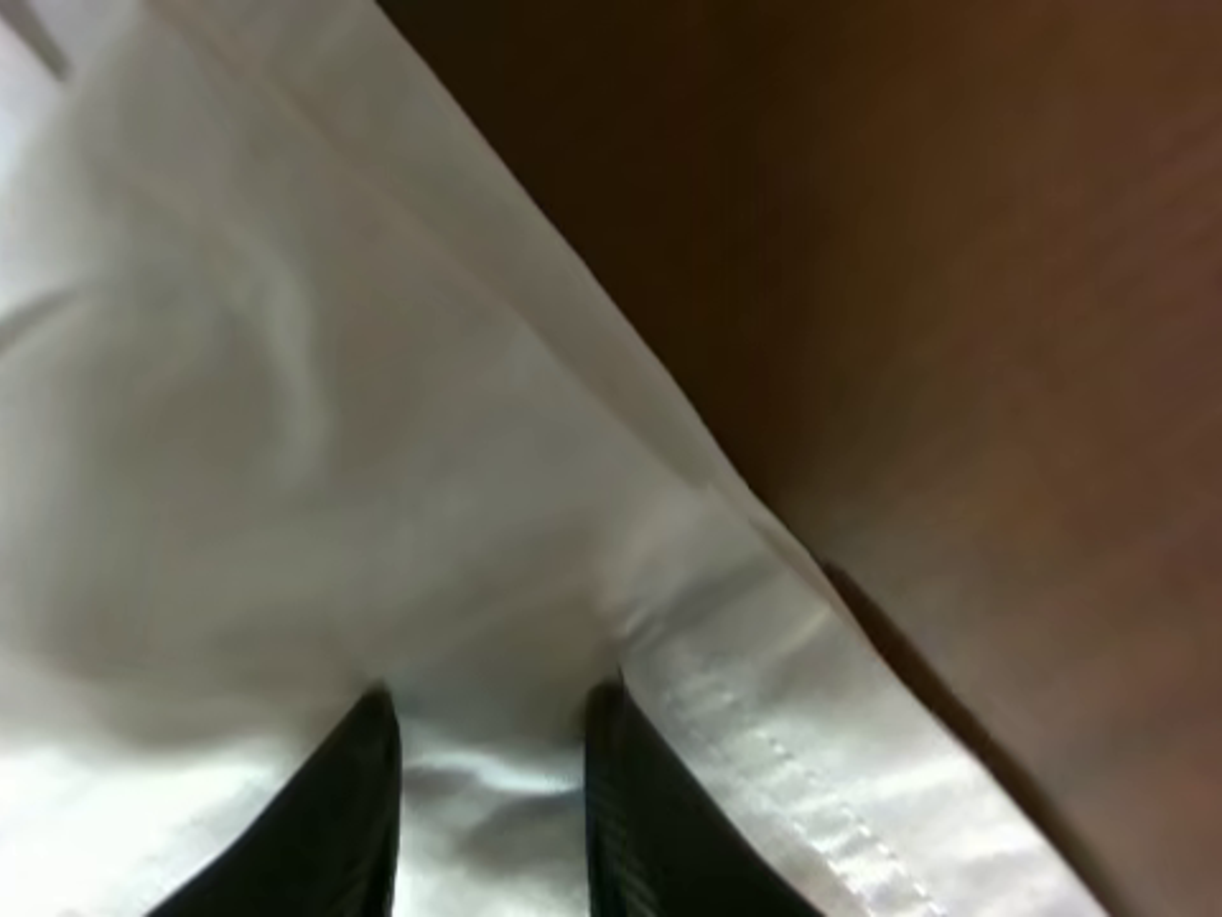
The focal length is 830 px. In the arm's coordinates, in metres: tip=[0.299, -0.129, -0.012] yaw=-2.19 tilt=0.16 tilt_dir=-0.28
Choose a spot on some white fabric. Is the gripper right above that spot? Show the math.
White fabric: pixel (296, 459)
Where the gripper would land: (496, 744)
Gap right in the image ≈ -0.021 m
Gap up in the image ≈ 0.034 m
Image right, in the arm's axes = (cos(yaw), sin(yaw)) = (cos(-2.19), sin(-2.19)) = (-0.580, -0.814)
Image up, in the arm's axes = (-sin(yaw), cos(yaw)) = (0.814, -0.580)
Move = gap right × image right + gap up × image up = -0.021 × (-0.580, -0.814) + 0.034 × (0.814, -0.580) = (0.040, -0.003) m
Target = tip + move = (0.299, -0.129) + (0.040, -0.003) = (0.339, -0.132) m
Length of the move = √(0.040² + (-0.003)²) = 0.040 m
Lined up (within 0.02 m)? 0.040 ≥ 0.02, so no
